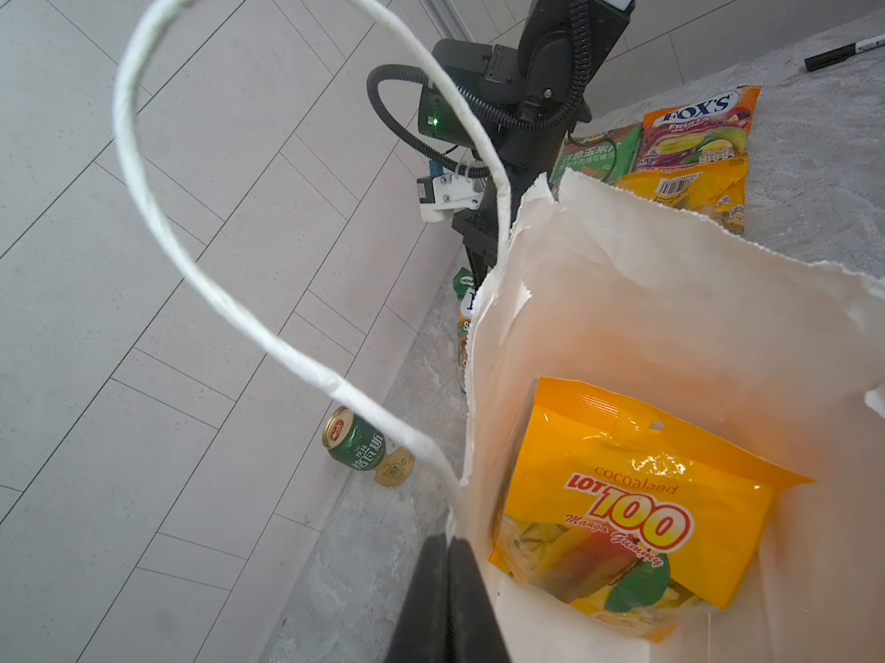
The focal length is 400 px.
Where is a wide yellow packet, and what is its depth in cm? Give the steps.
Pixel: (637, 508)
Edges: (516, 462), (746, 569)
Size in the image = √((746 − 516)² + (569 − 462)²) = 254 px
Actual size ≈ 12.5 cm
Depth = focal length × actual size / size in the image = 400 × 12.5 / 254 = 19.7 cm
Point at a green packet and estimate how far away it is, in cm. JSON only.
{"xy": [601, 156], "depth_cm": 62.8}
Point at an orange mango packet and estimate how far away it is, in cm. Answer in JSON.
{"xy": [690, 171], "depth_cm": 49.2}
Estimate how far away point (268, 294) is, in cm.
56.5
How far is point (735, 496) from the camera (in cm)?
19.3
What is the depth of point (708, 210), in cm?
44.9
